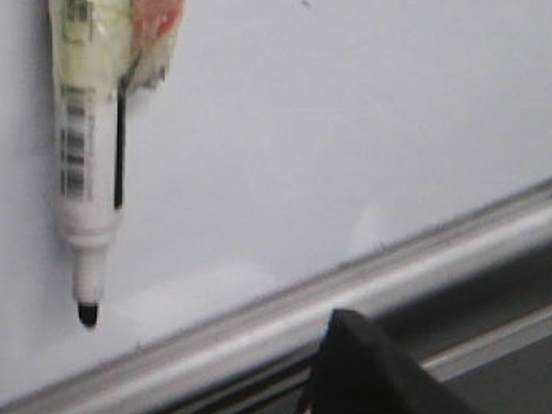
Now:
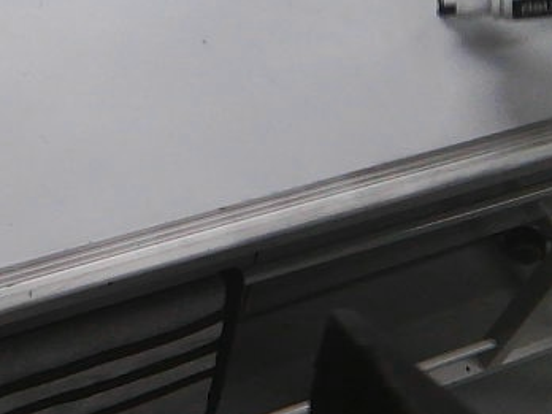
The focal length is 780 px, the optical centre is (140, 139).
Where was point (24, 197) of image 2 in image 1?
[23, 300]
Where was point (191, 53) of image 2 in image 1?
[285, 34]
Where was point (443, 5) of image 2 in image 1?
out of view
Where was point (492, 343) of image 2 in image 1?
out of view
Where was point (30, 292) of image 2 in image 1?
out of view
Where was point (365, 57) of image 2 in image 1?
out of view
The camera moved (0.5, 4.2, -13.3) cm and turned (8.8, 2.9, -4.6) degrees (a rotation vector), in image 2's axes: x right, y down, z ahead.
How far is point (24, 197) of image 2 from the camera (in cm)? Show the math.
Same point in image 1: (23, 300)
Lens distortion: small
With the camera's turn undone = (23, 300) rotated by (-8.8, -2.9, 4.6) degrees = (-42, 420)
Parallax in y = 420 - 197 = 223 px
Pixels from centre = 420 - 139 = 281 px
Depth = (focal length * move down - pixels from centre * move ahead) / parallax = (780 * 4.2 - 281 * (-13.3)) / 223 = (3276 - (-3737.3)) / 223 = 7013.3 / 223 = 31.4 cm
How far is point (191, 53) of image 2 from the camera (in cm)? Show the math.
Same point in image 1: (285, 34)
Lens distortion: small
With the camera's turn undone = (285, 34) rotated by (-8.8, -2.9, 4.6) degrees = (247, 165)
Parallax in y = 165 - 53 = 112 px
Pixels from centre = 165 - 139 = 26 px
Depth = (focal length * move down - pixels from centre * move ahead) / parallax = (780 * 4.2 - 26 * (-13.3)) / 112 = (3276 - (-345.8)) / 112 = 3621.8 / 112 = 32.3 cm
